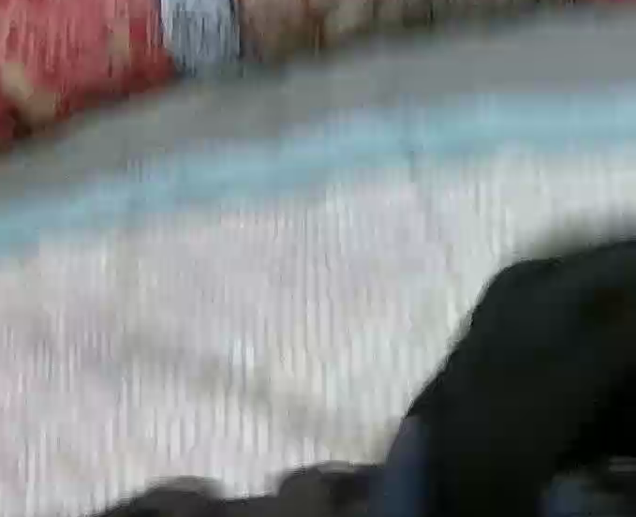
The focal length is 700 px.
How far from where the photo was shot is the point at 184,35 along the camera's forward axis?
65.1 centimetres

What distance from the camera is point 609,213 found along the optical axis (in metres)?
0.369

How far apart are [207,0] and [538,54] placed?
32.2 cm

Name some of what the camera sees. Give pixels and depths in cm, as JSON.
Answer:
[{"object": "pale striped bedspread", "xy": [273, 210], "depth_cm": 45.0}]

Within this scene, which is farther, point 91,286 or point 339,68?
point 339,68

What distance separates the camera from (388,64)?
62.4cm

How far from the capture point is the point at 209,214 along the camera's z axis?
46.7cm

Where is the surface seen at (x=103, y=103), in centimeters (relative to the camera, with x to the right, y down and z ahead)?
(-21.5, -14.9, 65.4)

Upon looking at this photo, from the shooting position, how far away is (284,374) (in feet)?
0.992

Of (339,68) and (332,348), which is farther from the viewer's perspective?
(339,68)

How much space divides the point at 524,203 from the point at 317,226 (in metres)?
0.122

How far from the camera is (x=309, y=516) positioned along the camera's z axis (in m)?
0.087

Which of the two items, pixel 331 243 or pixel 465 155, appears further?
pixel 465 155

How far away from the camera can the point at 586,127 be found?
1.502 ft

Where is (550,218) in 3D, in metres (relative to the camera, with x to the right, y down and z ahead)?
(0.129, -0.023, 0.375)

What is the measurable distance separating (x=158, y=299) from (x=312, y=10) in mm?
384

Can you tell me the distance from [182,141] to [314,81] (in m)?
0.133

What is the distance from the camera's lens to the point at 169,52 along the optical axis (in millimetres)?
652
